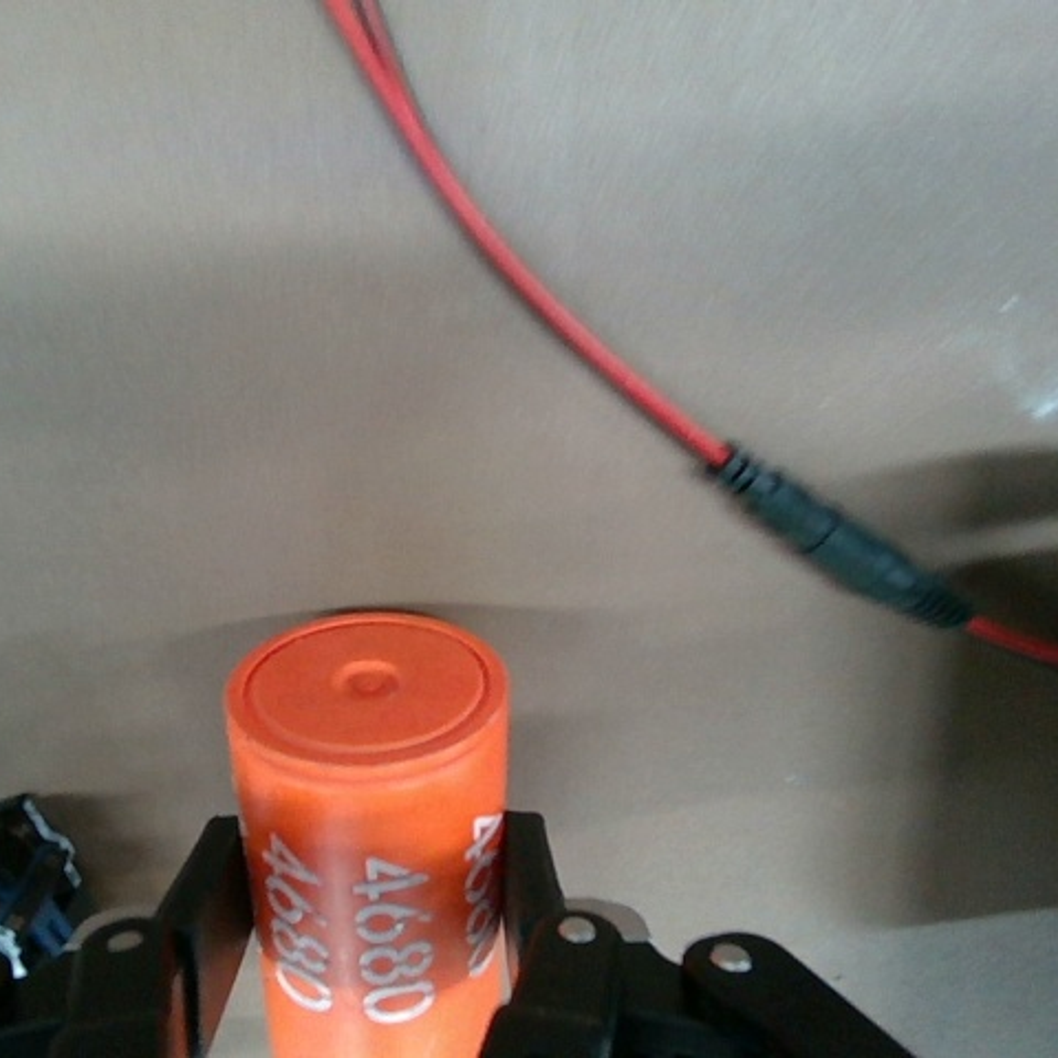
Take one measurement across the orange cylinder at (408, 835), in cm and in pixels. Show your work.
Real size ≈ 4.0 cm
Edge pixels: (245, 835), (501, 835)
Size in pixels = 501 − 245 = 256 px
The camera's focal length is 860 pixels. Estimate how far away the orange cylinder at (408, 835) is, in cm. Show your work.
Distance from the camera = focal length × real size / size in pixels = 860 × 4.0 / 256 = 13.4 cm
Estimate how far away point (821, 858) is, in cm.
19.2
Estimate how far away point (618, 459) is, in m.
0.155
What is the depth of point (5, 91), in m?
0.128
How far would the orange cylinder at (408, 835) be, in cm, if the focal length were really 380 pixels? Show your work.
Distance from the camera = focal length × real size / size in pixels = 380 × 4.0 / 256 = 5.9 cm
